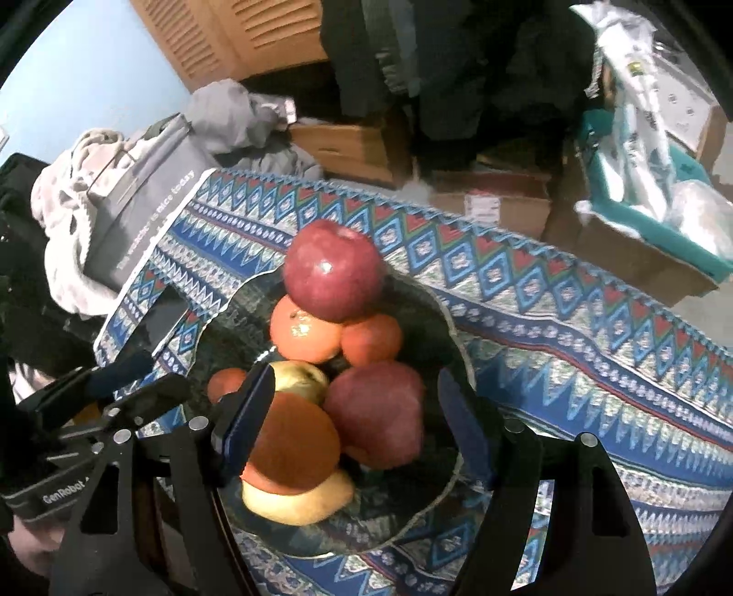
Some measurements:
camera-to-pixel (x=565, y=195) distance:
39 cm.
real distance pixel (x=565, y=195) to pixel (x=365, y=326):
47 cm.
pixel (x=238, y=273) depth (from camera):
33 cm.
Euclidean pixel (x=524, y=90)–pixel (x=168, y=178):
64 cm.
